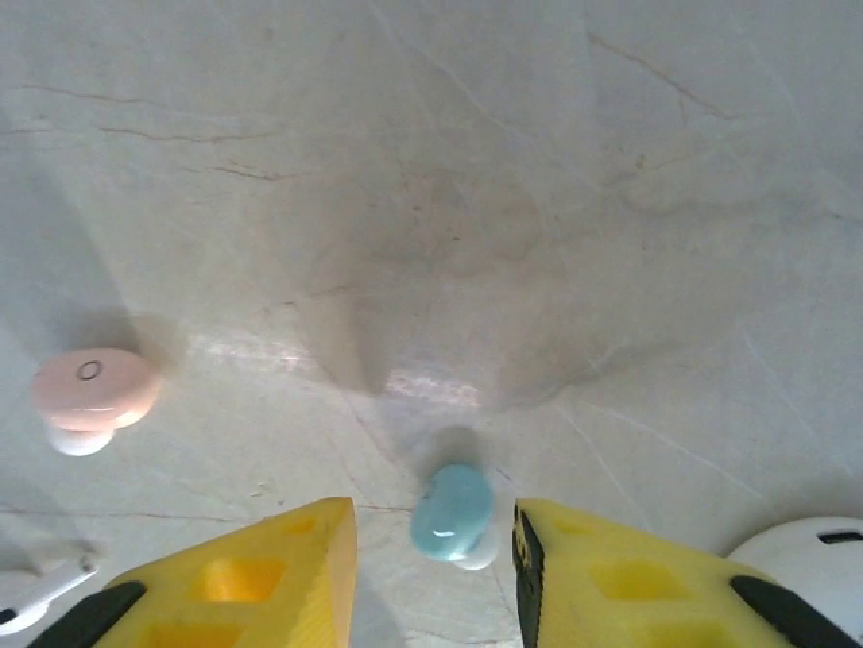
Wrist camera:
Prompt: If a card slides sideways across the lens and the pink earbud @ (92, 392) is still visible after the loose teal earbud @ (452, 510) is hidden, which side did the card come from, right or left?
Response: Right

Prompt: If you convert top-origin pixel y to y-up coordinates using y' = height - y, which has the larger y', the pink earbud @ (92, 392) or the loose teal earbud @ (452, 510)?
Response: The pink earbud

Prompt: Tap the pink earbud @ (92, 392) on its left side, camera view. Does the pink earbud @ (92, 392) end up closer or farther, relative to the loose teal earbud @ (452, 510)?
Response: Closer

